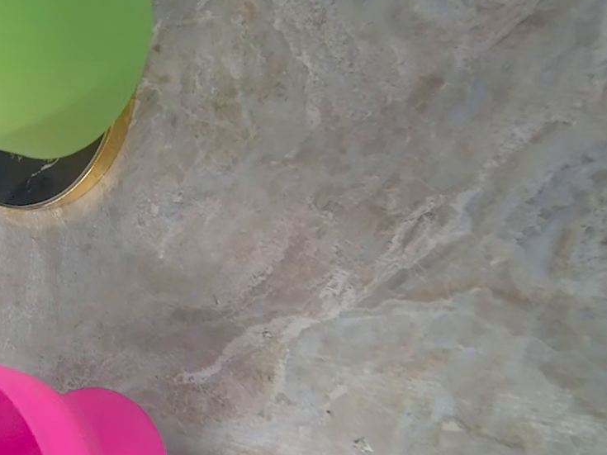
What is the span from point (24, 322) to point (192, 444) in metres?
0.146

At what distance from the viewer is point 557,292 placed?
313 millimetres

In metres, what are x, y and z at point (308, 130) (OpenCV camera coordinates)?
(-0.002, -0.048, 0.325)

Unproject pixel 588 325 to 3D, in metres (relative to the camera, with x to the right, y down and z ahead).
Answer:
(0.118, 0.044, 0.311)

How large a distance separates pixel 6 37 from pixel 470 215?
24.0 cm

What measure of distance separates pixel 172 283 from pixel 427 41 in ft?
0.574

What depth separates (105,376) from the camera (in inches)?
13.87

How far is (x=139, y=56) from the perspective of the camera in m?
0.183

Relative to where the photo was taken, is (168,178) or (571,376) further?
(168,178)

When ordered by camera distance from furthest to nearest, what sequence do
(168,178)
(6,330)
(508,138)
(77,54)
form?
(6,330) → (168,178) → (508,138) → (77,54)

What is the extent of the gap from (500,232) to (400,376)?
0.080 metres

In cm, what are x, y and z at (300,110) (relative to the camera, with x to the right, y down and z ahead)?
(-0.6, -5.8, 32.5)

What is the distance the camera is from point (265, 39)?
326mm

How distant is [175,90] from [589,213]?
0.675ft

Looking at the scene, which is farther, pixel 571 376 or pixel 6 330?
pixel 6 330

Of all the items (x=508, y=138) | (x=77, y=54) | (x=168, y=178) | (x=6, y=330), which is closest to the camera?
(x=77, y=54)

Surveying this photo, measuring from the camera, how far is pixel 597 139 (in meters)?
0.308

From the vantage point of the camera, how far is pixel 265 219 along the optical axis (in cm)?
33.1

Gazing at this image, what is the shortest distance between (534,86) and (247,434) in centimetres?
21.6

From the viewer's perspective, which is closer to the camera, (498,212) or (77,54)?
(77,54)

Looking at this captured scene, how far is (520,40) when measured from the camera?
31.0cm

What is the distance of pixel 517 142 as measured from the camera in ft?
1.023

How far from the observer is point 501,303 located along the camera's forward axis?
316 mm
